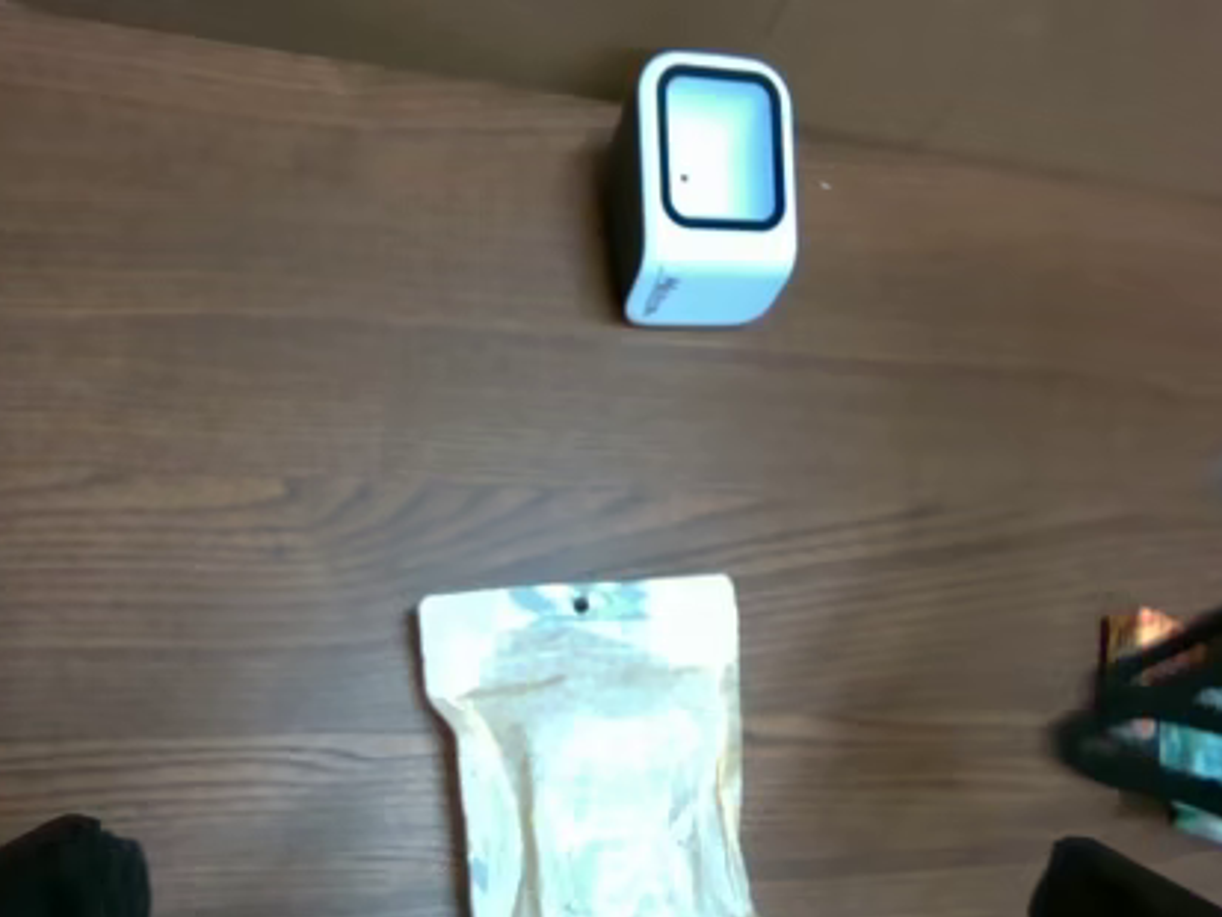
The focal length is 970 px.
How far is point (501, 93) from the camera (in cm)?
57.0
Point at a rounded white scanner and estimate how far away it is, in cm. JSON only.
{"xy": [702, 190], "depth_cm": 50.2}
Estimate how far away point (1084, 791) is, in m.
0.548
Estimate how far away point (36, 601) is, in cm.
42.2
